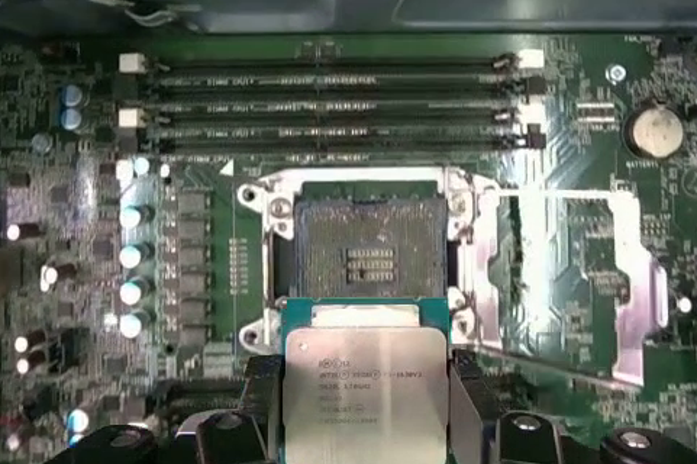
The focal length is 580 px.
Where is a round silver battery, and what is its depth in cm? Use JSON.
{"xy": [654, 129], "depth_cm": 22.3}
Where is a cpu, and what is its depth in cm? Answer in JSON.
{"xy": [367, 396], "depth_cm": 14.9}
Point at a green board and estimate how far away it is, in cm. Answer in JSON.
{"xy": [44, 89], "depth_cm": 22.6}
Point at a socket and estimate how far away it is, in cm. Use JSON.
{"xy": [362, 248], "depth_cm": 22.4}
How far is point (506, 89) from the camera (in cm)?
22.0
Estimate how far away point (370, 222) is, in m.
0.224
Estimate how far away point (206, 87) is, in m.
0.224
